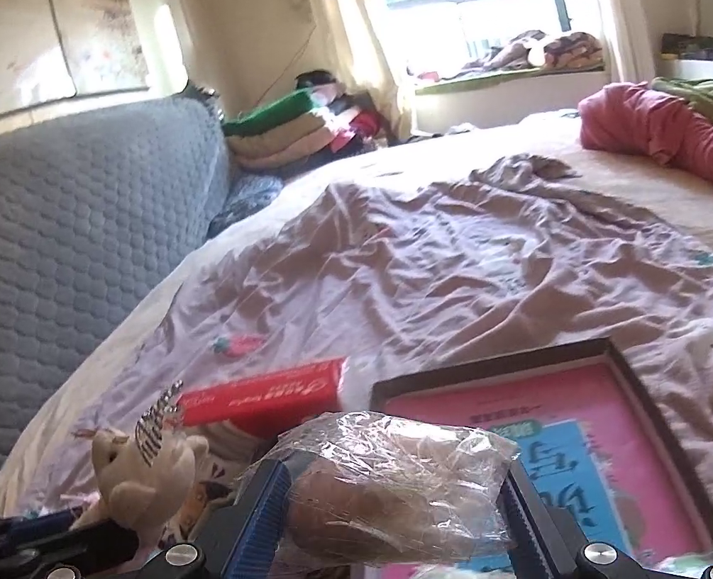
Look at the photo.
lens-to-plastic-wrapped toy located at (396, 479) distance: 10.1cm
camera-to-pixel (706, 217) distance: 56.5cm
pixel (345, 429) → the plastic-wrapped toy located at (396, 479) length: 2.1cm
farthest of pixel (226, 346) and pixel (213, 79): pixel (213, 79)
depth difference (pixel (529, 344) farther than pixel (345, 429)): 29.7cm
viewer distance to pixel (115, 212): 104.9cm
pixel (213, 79) ↔ pixel (706, 217) distance: 267.1cm
